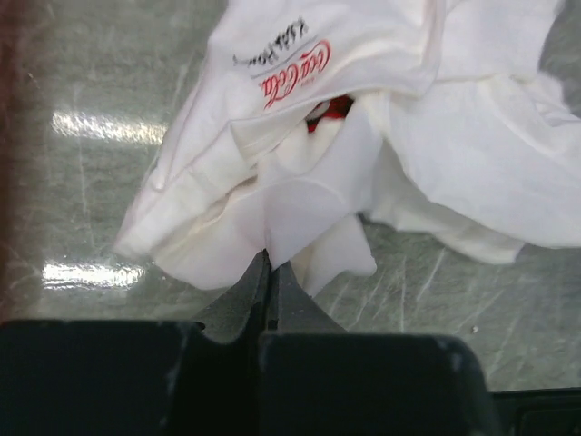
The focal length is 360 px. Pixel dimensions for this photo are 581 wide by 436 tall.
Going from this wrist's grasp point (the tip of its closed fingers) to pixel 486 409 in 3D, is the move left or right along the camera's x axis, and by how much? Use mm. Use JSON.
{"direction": "right", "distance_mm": 22}

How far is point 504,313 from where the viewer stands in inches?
15.36

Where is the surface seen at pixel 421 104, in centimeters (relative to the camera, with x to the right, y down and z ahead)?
(10.6, -9.2, 28.3)

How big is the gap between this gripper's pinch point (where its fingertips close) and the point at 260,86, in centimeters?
14.3

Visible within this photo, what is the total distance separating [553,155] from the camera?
285 millimetres

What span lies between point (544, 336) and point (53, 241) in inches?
20.17

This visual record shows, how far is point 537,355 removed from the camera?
407 millimetres

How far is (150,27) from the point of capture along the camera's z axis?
279mm

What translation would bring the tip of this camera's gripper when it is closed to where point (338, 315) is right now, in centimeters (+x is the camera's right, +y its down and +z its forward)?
(5.3, 7.3, 19.0)

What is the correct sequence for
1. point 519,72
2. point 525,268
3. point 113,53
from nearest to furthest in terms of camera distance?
point 113,53, point 519,72, point 525,268

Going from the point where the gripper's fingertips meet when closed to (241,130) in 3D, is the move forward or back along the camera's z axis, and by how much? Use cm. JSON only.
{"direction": "forward", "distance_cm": 6.2}

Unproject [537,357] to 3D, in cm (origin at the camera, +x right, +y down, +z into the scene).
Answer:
(28.9, 15.9, 40.8)

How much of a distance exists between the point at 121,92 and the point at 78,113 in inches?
1.42

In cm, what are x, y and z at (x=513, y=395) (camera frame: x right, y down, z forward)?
(25.7, 20.0, 40.2)

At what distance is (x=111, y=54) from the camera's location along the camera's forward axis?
0.274m

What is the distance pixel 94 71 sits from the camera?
272 mm

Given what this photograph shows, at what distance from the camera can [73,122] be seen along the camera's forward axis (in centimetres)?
27.1

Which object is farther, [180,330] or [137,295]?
[137,295]

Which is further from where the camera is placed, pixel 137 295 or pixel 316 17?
pixel 137 295

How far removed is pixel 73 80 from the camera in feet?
0.881

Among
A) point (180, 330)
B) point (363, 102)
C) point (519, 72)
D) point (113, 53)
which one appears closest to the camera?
point (180, 330)

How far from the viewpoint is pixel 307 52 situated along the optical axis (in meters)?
0.249

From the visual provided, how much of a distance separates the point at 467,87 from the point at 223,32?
0.205 m

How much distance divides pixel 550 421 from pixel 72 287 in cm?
52.6

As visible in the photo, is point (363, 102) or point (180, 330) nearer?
point (180, 330)

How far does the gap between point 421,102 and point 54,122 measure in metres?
0.286

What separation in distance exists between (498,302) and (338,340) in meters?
0.428
